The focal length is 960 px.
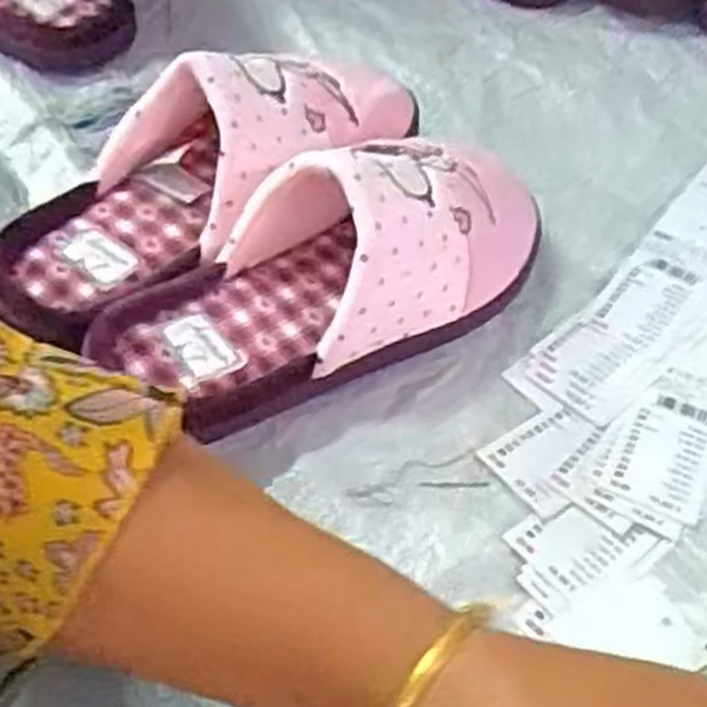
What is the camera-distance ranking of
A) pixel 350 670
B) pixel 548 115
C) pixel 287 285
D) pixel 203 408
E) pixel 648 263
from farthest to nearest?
1. pixel 548 115
2. pixel 648 263
3. pixel 287 285
4. pixel 203 408
5. pixel 350 670

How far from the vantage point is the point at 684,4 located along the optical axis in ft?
2.072

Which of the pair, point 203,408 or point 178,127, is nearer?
point 203,408

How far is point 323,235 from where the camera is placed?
1.548ft

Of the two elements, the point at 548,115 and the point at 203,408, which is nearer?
the point at 203,408

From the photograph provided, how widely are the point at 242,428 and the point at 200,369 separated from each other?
3.1 cm

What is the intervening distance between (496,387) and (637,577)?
0.361 ft

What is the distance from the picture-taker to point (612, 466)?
421 millimetres

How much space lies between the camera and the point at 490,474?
420 millimetres

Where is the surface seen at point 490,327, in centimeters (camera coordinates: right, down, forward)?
(6.7, -1.2, 47.2)

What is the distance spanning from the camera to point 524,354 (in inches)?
18.28

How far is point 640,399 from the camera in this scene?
0.447 meters

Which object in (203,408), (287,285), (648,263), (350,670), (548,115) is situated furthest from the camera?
(548,115)

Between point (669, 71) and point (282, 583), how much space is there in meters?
0.480

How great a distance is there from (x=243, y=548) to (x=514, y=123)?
378 mm

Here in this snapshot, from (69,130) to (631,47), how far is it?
1.166ft

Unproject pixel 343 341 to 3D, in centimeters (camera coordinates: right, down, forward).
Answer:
(-0.4, -0.4, 41.5)

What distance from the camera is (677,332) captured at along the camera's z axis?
477 millimetres

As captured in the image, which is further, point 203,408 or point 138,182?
point 138,182

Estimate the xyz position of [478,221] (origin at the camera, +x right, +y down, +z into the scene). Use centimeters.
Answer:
(5.8, -6.0, 44.8)

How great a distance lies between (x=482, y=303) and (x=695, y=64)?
11.19 inches

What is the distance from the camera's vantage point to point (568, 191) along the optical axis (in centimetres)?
54.7

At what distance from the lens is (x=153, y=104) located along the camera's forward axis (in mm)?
447
